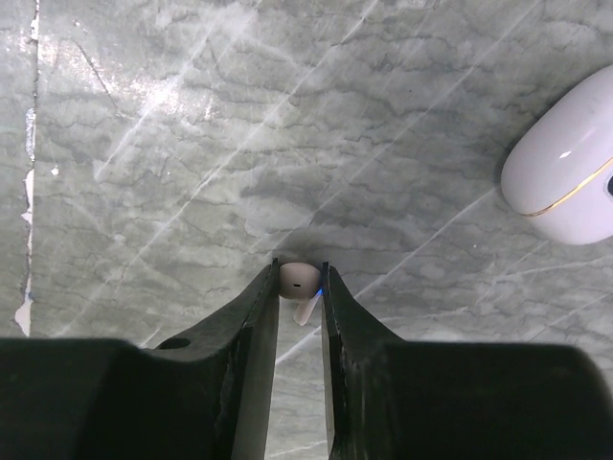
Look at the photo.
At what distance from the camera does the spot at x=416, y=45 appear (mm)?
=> Approximately 111 millimetres.
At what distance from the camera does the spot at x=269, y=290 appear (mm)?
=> Approximately 114 millimetres.
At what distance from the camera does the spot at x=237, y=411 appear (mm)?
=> Approximately 68 millimetres.
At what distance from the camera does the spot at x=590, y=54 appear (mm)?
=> Approximately 112 millimetres.
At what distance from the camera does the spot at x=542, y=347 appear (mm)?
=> Approximately 33 millimetres.
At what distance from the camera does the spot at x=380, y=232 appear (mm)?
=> Approximately 142 millimetres.
